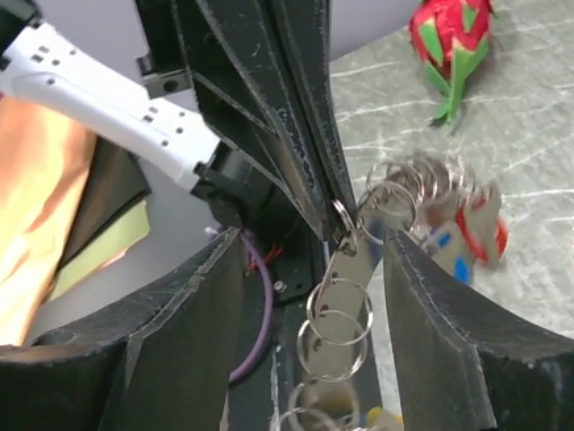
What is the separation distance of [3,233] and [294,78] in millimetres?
784

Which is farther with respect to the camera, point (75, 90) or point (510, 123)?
point (510, 123)

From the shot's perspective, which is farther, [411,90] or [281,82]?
[411,90]

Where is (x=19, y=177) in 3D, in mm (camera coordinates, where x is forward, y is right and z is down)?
(869, -433, -63)

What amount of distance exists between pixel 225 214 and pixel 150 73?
0.32 m

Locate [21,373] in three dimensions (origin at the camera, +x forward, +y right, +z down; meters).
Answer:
(0.048, -0.023, 0.014)

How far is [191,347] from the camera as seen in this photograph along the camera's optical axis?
99 millimetres

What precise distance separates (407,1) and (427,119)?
22.1cm

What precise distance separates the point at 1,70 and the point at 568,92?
0.54 metres

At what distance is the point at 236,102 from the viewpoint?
0.19 meters

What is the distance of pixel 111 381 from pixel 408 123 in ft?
1.89

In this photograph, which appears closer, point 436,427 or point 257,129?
point 436,427

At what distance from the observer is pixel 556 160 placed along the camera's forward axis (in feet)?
1.57

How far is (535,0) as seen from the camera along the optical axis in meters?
0.59

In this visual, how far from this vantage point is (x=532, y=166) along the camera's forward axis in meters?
0.49

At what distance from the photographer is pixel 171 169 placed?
0.50m

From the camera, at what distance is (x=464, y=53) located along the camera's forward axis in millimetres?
533

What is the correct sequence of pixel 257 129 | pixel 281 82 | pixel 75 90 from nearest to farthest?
pixel 281 82 → pixel 257 129 → pixel 75 90

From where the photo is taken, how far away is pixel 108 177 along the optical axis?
0.85 metres

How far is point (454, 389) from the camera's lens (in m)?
0.06

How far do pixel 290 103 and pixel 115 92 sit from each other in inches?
14.13

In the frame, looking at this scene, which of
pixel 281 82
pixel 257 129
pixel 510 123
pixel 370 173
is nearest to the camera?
pixel 281 82

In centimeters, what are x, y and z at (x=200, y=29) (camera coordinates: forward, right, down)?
(18.0, -3.0, -6.5)
